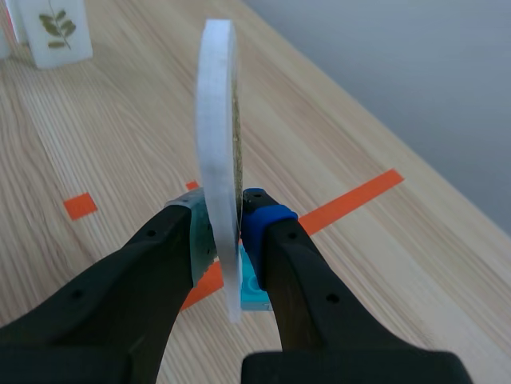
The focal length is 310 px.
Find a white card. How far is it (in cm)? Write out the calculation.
Location: (56, 23)
Endpoints: (27, 35), (87, 23)
Size in pixels = sqrt((87 - 27)**2 + (35 - 23)**2) = 61 px
Actual size ~ 5.9 cm
Distance = focal length * actual size / size in pixels = 310 * 5.9 / 61 = 30.0 cm
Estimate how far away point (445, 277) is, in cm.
29.9
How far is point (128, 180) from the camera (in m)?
0.27
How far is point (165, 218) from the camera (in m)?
0.10
